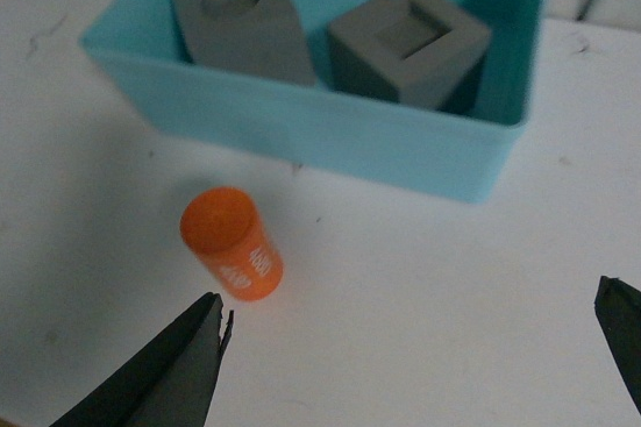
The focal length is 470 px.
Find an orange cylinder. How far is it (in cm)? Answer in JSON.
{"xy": [221, 228], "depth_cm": 26.6}
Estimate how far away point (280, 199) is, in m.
0.370
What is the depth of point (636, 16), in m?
0.431
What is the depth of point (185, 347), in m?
0.081
